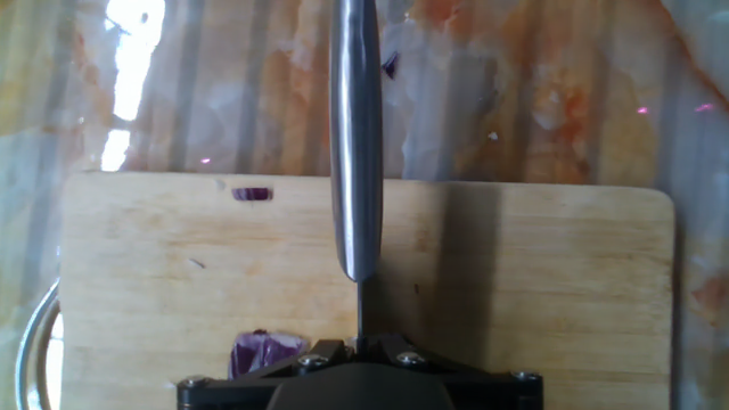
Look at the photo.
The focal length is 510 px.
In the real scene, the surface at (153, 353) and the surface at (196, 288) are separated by 4 cm, point to point.
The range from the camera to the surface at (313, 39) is 31 cm.
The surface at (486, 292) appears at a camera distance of 27 cm.
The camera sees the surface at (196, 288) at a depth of 28 cm.
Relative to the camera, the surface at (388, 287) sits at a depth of 28 cm.
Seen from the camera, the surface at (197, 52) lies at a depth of 31 cm.
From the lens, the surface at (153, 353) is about 28 cm away.
